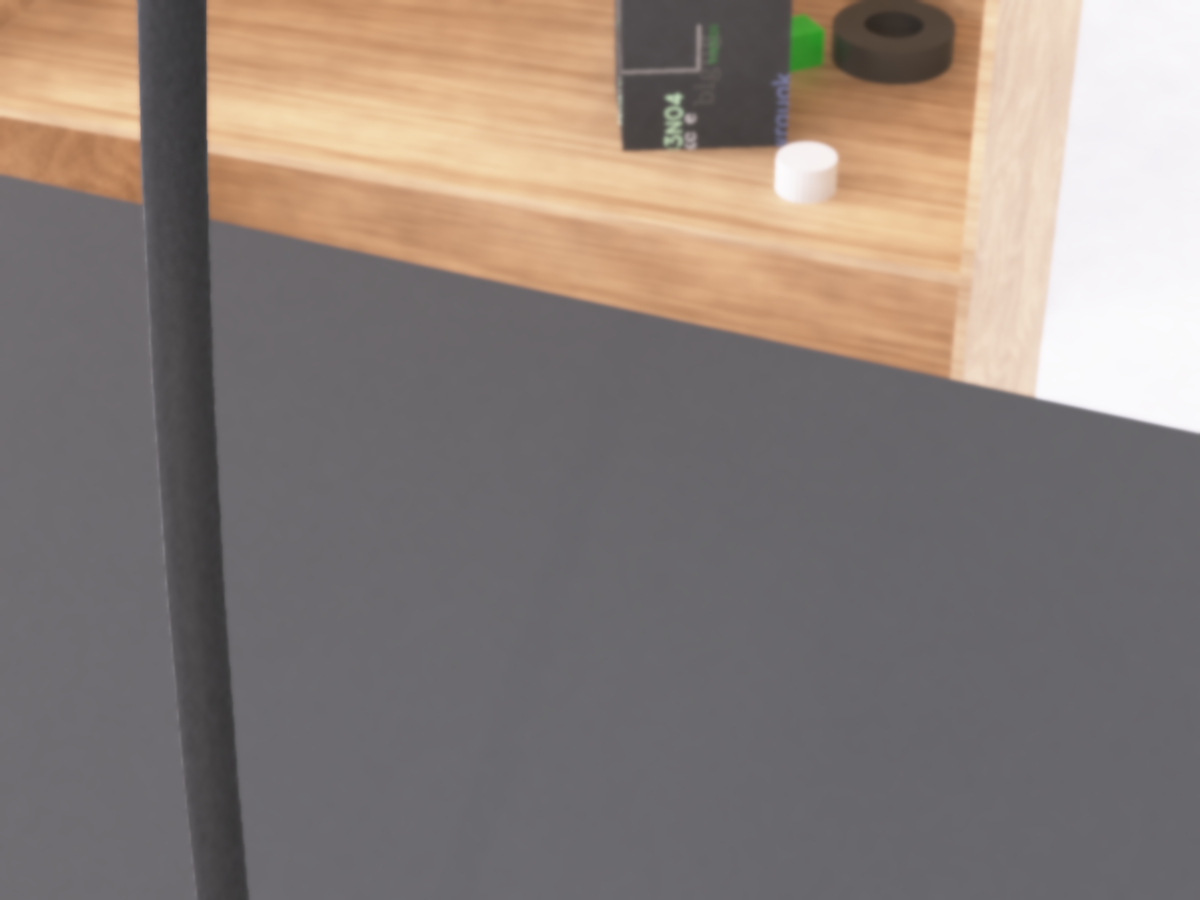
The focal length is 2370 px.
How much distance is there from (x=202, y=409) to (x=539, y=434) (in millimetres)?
424

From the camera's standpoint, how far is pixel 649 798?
2.035 feet

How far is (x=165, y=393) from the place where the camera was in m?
0.327

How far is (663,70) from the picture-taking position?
1.172 m

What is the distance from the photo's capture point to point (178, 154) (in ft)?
1.003

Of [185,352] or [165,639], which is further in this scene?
[165,639]

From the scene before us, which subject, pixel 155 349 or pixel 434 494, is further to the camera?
pixel 434 494

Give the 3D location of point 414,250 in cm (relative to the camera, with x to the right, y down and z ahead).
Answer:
(-12.1, -13.0, 154.5)

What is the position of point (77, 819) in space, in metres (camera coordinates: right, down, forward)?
(-0.136, 0.096, 0.616)

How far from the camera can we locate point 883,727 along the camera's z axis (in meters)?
0.641

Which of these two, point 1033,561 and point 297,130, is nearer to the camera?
point 1033,561

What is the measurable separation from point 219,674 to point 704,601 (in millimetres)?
339

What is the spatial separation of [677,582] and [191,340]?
1.252ft

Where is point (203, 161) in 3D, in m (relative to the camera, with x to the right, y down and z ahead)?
(-0.052, -0.038, 0.309)

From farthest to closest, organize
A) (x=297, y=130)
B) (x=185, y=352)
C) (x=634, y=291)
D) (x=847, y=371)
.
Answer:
(x=634, y=291) → (x=297, y=130) → (x=847, y=371) → (x=185, y=352)

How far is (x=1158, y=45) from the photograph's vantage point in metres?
2.696

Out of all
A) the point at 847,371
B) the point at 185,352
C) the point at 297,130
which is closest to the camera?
the point at 185,352

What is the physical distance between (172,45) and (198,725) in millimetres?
113

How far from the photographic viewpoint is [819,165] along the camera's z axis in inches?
45.26

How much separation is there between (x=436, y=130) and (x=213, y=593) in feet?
2.922

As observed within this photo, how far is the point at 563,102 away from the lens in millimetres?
1242

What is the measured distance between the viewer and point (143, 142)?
0.307 metres
